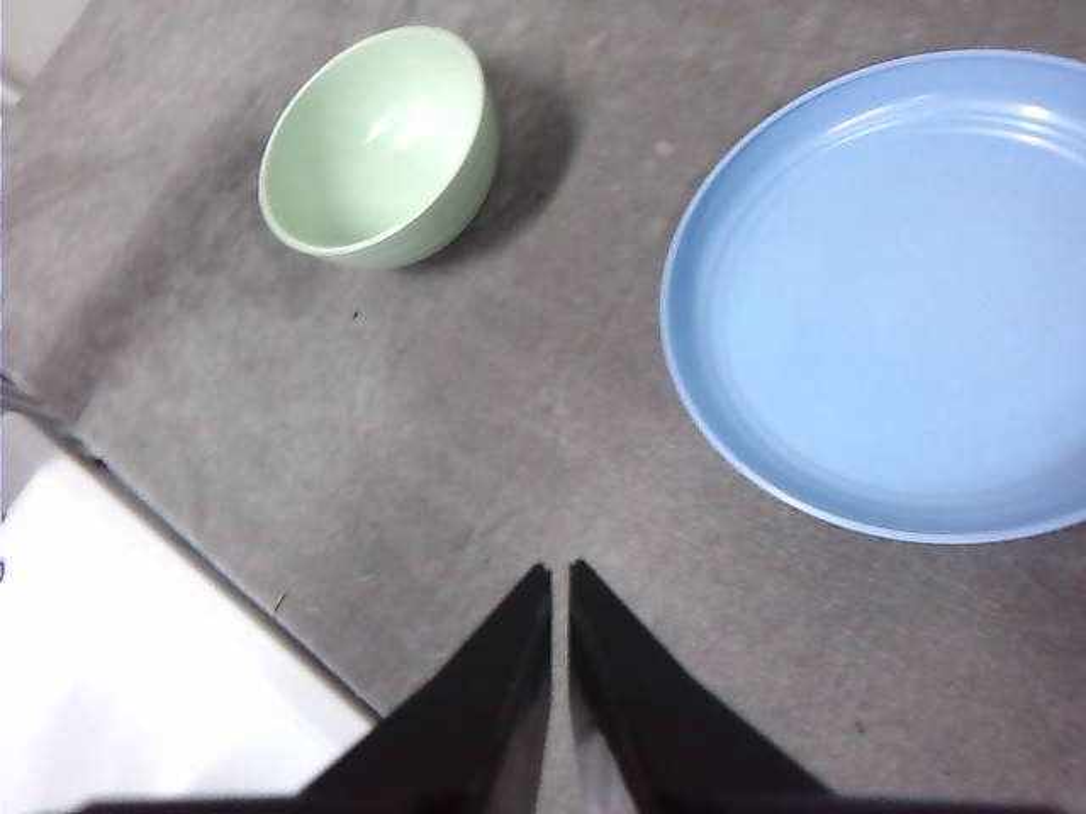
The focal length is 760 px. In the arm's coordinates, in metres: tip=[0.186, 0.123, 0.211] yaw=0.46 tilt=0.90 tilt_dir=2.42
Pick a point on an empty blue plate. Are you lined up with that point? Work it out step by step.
Empty blue plate: at (886, 290)
Where the gripper would land if it went straight down: (780, 692)
Offset right in the picture ≈ 0.061 m
Offset up in the picture ≈ 0.152 m
Picture right, in the arm's axes = (cos(yaw), sin(yaw)) = (cos(0.46), sin(0.46)) = (0.896, 0.444)
Picture up, in the arm's axes = (-sin(yaw), cos(yaw)) = (-0.444, 0.896)
Move = offset right × picture right + offset up × picture up = 0.061 × (0.896, 0.444) + 0.152 × (-0.444, 0.896) = (-0.013, 0.163) m
Target = tip + move = (0.186, 0.123) + (-0.013, 0.163) = (0.173, 0.286) m
Distance to move = √((-0.013)² + 0.163²) = 0.164 m
Lined up (within 0.02 m)? 0.164 ≥ 0.02, so no
